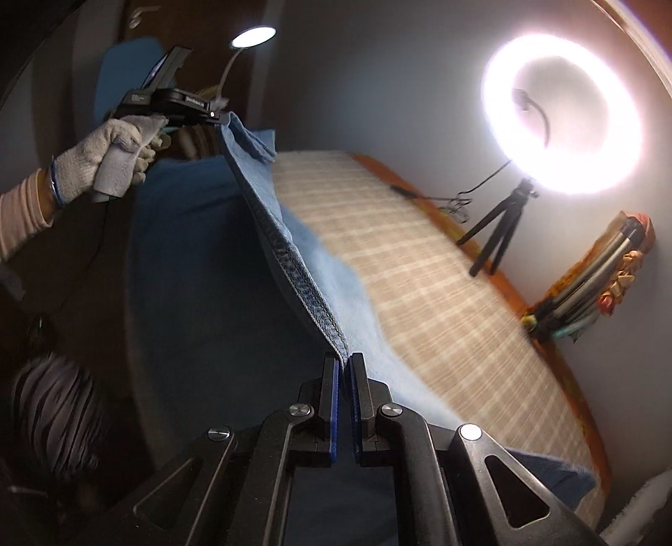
[request] From the viewpoint of this shot, is the spot at (496,408) under 15 cm away?
[reply] no
[request] What's the range from the camera to the spot at (355,250) (centimetres)?
[reply] 39.9 cm
[request] From the camera, how far is the spot at (322,163) (centimetres)?
[reply] 58.3 cm
[request] closer to camera: the spot at (287,111) or the spot at (487,340)?
[reply] the spot at (487,340)
[request] Given the spot at (316,392) and the spot at (431,358), return the one farther from the camera.
[reply] the spot at (431,358)
